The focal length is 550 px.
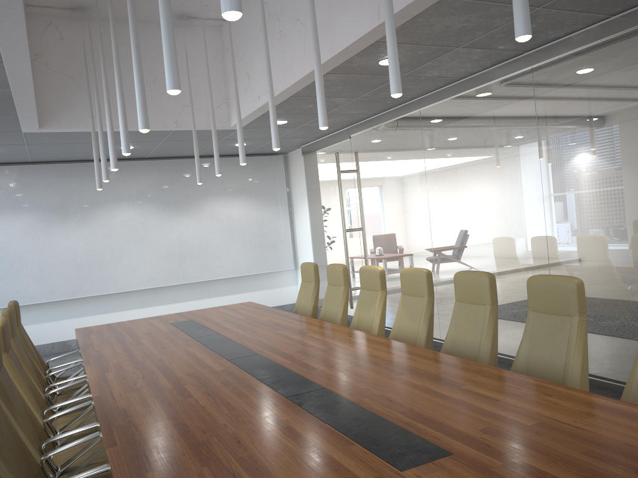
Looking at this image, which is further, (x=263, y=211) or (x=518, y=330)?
(x=263, y=211)

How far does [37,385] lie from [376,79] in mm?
4720

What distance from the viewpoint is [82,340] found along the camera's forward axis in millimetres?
5999

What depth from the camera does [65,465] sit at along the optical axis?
3613 millimetres

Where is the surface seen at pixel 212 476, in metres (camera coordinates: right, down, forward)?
(-0.45, 1.00, 2.32)

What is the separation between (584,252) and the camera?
552cm

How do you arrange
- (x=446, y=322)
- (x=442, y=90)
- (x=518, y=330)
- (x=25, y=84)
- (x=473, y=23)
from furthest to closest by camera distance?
(x=446, y=322)
(x=442, y=90)
(x=518, y=330)
(x=25, y=84)
(x=473, y=23)

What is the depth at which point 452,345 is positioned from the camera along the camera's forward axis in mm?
4563

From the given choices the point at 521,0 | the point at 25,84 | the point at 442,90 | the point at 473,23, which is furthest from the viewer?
the point at 442,90

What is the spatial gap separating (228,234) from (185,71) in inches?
160

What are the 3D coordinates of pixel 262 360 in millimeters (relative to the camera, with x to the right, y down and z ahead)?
(-435, 941, 4267)

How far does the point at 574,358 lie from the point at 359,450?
1.81 m

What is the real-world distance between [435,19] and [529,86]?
1.87m

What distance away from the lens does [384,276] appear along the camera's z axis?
5.72 metres

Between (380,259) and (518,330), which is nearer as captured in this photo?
(518,330)

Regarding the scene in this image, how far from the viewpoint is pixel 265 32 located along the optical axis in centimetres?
509

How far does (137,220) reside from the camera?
1062cm

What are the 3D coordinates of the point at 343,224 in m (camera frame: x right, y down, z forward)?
(0.43, -0.25, 9.60)

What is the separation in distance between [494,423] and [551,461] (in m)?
0.44

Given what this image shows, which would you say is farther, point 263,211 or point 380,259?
point 263,211

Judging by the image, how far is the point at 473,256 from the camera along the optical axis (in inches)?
275

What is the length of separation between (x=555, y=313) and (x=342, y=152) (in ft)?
21.3

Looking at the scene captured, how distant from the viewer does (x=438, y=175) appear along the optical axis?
745 centimetres
